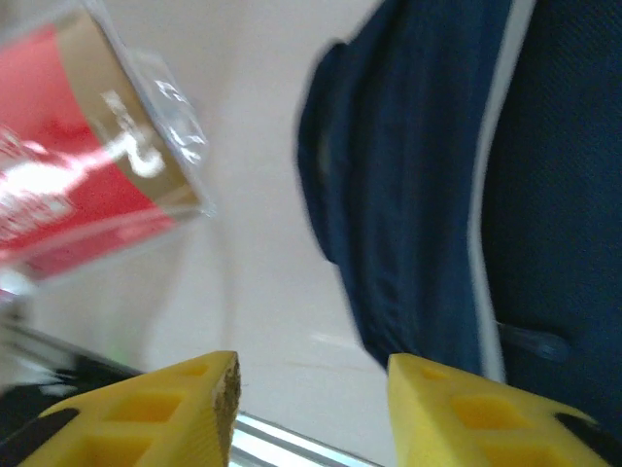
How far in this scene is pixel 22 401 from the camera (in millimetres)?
396

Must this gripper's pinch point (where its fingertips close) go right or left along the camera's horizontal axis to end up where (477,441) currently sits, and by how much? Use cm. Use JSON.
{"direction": "right", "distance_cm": 2.4}

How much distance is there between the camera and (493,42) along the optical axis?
0.586ft

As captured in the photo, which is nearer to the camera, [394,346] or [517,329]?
[517,329]

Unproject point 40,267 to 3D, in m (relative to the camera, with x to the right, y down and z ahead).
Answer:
(-0.110, 0.014, 0.156)

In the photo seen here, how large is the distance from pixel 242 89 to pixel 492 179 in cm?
25.8

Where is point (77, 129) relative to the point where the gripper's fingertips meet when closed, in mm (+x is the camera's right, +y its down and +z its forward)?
(-84, -71, 42)

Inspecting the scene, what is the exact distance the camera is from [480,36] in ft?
0.597

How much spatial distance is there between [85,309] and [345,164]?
474 millimetres

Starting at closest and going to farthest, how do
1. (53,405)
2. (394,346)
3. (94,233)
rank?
(94,233) → (394,346) → (53,405)

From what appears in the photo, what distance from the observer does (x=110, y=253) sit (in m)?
0.163

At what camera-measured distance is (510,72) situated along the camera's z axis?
17.0cm

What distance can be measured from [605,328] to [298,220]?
23.0 cm

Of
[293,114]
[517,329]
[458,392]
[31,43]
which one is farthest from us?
[293,114]

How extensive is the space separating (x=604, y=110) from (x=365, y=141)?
0.373 feet

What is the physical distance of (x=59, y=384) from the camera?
47.0cm

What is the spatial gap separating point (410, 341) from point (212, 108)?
0.294 meters

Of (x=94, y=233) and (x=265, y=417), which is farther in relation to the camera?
(x=265, y=417)

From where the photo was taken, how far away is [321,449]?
0.347 m

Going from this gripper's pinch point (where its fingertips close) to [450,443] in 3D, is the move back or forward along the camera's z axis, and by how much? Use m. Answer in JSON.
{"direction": "back", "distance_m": 0.037}

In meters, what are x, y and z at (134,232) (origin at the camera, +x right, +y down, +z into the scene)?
(-0.072, 0.000, 0.157)

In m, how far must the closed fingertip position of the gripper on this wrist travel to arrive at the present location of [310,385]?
0.276

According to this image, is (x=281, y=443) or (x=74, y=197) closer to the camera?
(x=74, y=197)

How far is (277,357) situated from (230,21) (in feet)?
1.073

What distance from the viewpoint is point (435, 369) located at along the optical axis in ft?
0.267

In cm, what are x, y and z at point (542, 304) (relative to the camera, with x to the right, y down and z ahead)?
(11.4, 3.5, 18.3)

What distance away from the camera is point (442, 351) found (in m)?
0.212
